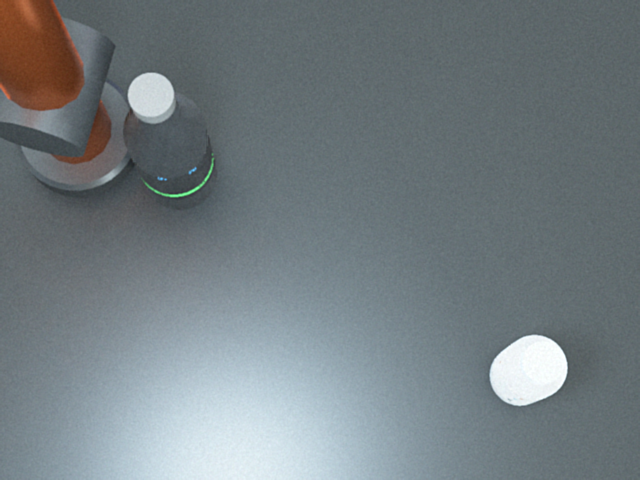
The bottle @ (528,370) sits 101.4 centimeters from the camera.
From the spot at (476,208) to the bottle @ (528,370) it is 18.4 centimeters.
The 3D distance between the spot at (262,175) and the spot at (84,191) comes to 14.5 centimeters.
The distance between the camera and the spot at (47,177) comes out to 111.6 centimeters.
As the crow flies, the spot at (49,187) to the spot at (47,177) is 1.9 centimeters.
